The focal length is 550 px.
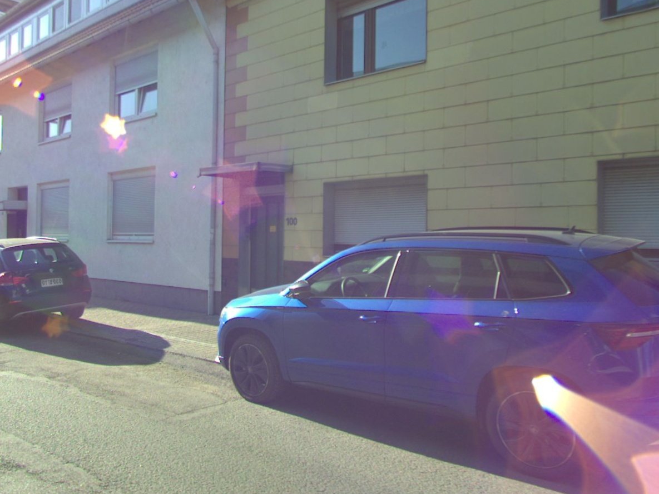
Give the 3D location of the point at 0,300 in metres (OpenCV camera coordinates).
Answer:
(-5.34, 0.86, 8.52)

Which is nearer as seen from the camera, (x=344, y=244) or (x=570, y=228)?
(x=570, y=228)

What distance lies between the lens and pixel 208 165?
10.6 m

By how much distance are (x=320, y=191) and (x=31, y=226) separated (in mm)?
10597

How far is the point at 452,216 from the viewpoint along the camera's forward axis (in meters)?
7.61

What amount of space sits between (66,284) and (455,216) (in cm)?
640

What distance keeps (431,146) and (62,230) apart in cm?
1089

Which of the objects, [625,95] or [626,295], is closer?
[626,295]

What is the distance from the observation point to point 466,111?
24.7 feet

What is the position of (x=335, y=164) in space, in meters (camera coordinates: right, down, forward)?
(0.08, -1.27, 8.74)

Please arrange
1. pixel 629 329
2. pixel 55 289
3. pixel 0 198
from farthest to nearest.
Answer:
pixel 0 198, pixel 55 289, pixel 629 329

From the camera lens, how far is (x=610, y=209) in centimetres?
678

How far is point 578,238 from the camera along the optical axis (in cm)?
669

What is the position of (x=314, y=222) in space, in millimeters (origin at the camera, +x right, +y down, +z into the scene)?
(-265, -387, 8984)

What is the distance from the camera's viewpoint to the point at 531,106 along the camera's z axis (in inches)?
277

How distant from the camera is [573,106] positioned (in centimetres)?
672

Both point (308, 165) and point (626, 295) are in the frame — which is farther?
point (308, 165)

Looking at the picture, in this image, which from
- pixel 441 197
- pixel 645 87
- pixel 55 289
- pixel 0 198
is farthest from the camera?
pixel 0 198

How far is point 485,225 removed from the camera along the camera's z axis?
290 inches

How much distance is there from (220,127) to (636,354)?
8444 mm

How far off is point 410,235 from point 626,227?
2684mm

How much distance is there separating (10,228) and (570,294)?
54.3 ft

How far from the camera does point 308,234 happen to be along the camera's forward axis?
9.03 meters
